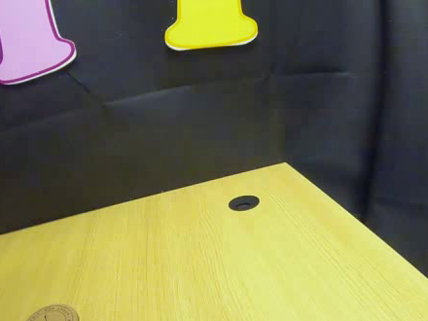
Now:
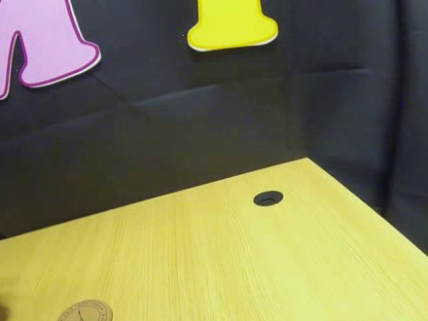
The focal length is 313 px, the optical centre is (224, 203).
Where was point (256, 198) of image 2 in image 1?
[231, 203]
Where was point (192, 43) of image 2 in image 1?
[169, 42]
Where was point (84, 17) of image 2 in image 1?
[62, 14]
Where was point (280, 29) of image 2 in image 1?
[260, 29]
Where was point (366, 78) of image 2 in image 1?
[346, 81]
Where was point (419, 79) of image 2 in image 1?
[401, 82]
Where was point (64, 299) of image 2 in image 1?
[31, 303]
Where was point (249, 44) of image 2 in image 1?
[228, 44]
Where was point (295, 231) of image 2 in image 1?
[271, 237]
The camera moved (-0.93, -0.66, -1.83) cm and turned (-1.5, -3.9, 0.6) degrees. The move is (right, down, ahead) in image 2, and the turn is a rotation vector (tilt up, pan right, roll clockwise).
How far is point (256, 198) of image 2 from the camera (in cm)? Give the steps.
Match in image 1: (231, 203)
Lens distortion: small
Corrected for the turn = (231, 203) rotated by (1.5, 3.9, -0.6) degrees = (252, 195)
Shift in x = 252 - 256 = -4 px, too small to triangulate
Depth ≈ 55.6 cm
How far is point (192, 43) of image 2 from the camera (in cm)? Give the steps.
Match in image 1: (169, 42)
Lens distortion: too large to triangulate
Depth ≈ 47.6 cm
